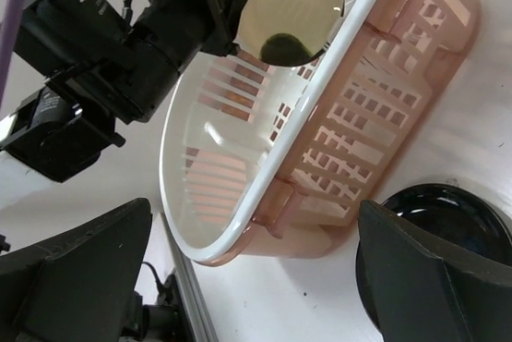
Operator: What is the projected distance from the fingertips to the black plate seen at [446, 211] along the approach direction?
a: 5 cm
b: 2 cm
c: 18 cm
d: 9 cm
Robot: d: 9 cm
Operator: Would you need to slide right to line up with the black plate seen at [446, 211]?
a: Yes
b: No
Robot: a: Yes
